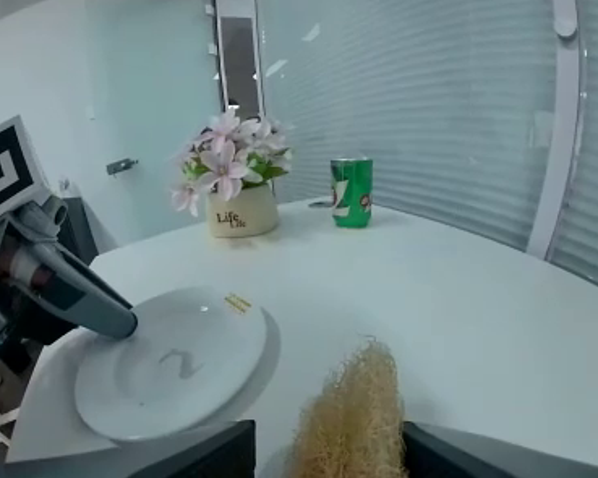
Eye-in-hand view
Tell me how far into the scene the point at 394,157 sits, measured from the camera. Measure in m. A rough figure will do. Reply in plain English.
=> 0.55 meters, roughly.
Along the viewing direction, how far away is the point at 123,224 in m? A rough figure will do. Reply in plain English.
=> Approximately 1.72 meters.
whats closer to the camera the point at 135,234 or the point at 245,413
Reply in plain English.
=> The point at 245,413, it seems.
